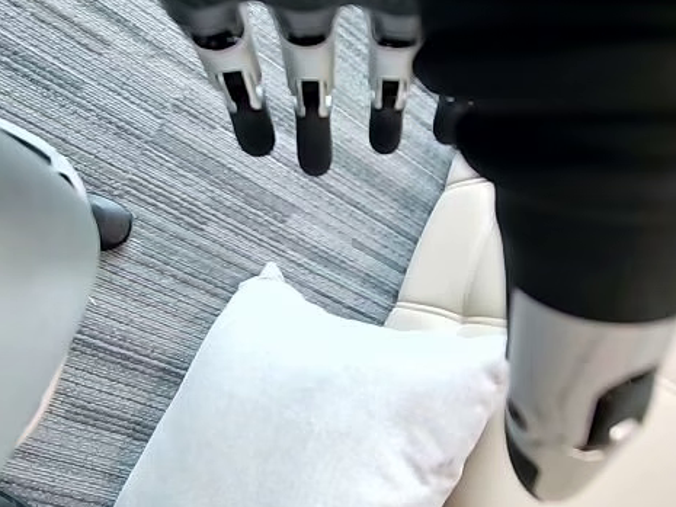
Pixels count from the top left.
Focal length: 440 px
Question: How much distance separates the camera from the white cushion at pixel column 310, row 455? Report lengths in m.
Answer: Approximately 0.339 m.

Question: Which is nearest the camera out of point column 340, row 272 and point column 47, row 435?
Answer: Point column 47, row 435.

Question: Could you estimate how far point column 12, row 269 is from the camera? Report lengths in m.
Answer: Approximately 0.177 m.

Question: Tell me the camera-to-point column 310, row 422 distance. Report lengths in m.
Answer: Approximately 0.356 m.

